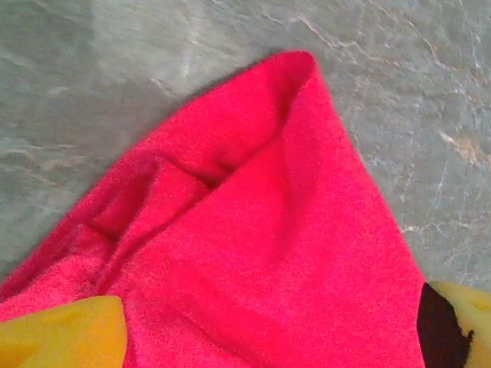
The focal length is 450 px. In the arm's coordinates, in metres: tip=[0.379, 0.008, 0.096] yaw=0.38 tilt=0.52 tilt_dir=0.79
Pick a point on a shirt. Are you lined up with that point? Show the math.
Shirt: at (259, 208)
Going straight down, the gripper lands at: (175, 196)
Gap right in the image ~ 0.033 m
Gap up in the image ~ -0.012 m
Image right, in the arm's axes = (cos(yaw), sin(yaw)) = (cos(0.38), sin(0.38)) = (0.929, 0.371)
Image up, in the arm's axes = (-sin(yaw), cos(yaw)) = (-0.371, 0.929)
Move = gap right * image right + gap up * image up = 0.033 * (0.929, 0.371) + (-0.012) * (-0.371, 0.929) = (0.035, 0.001) m
New position = tip + move = (0.379, 0.008) + (0.035, 0.001) = (0.414, 0.009) m
Length of the move = sqrt(0.035**2 + 0.001**2) = 0.035 m
Lined up (within 0.02 m)? 0.035 >= 0.02, so no
